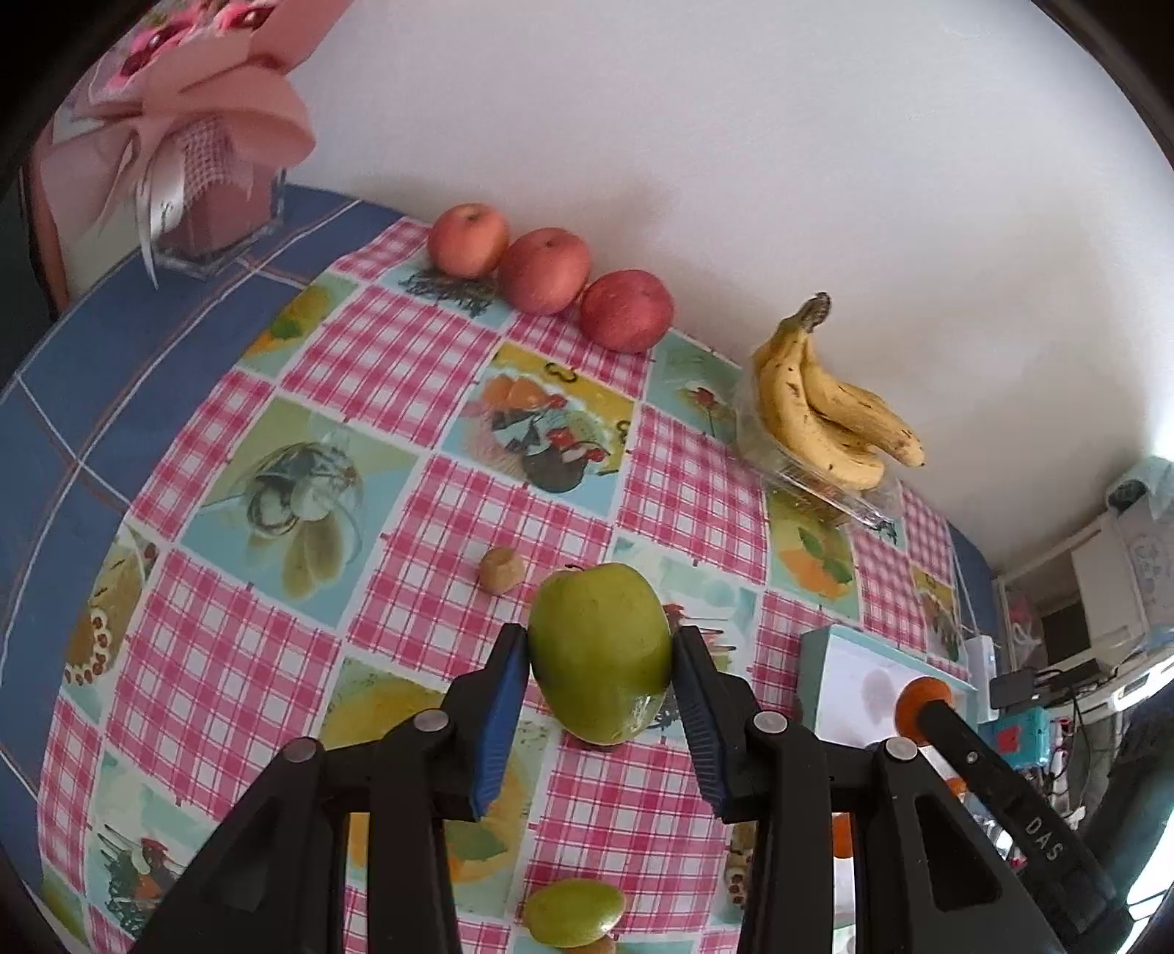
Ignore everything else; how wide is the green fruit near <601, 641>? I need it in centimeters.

3.5cm wide.

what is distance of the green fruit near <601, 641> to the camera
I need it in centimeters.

Close to 10.2cm.

